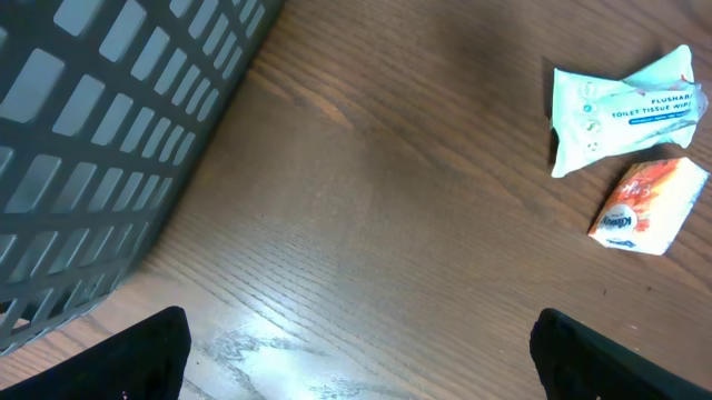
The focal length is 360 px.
**Question:** I want to know how far the orange packet @ [648, 206] is from the camera. Tell me briefly.
**Answer:** It's roughly 26.7 centimeters from the lens.

**Question:** Say the depth of the spot at [463, 178]. Tell me briefly.
**Answer:** Maybe 31.1 centimeters.

**Question:** Estimate the camera's range to the spot at [631, 271]. Tell me briefly.
**Answer:** I'd estimate 30.8 centimeters.

**Question:** Compute the depth of the teal packet @ [623, 106] in camera coordinates. Tell me briefly.
**Answer:** Somewhere near 27.5 centimeters.

**Question:** Distance of the teal packet @ [623, 106] relative to the orange packet @ [648, 206]? Tell me briefly.
**Answer:** Roughly 7.8 centimeters in a straight line.

